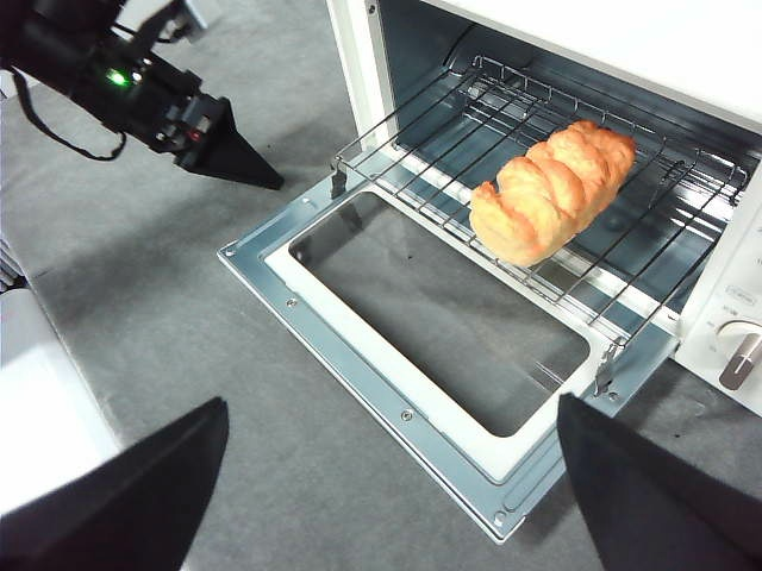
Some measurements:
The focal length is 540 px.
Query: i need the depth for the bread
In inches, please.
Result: 12.1 inches
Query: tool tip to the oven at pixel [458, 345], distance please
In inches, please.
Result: 10.7 inches
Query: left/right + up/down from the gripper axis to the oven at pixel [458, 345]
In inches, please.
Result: Right 2.0 inches, down 4.4 inches
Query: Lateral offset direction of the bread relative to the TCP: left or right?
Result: Right
